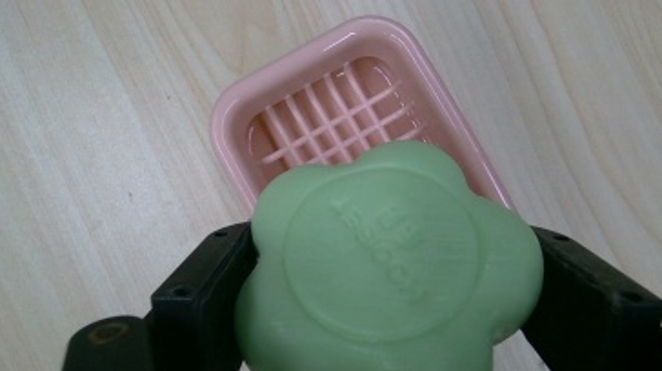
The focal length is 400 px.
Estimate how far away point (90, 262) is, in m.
0.169
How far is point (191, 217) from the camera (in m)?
0.171
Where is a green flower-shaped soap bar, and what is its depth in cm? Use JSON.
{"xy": [391, 286], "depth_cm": 6.8}
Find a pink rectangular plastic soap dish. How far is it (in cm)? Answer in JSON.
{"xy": [351, 95], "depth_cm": 15.8}
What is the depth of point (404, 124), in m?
0.158
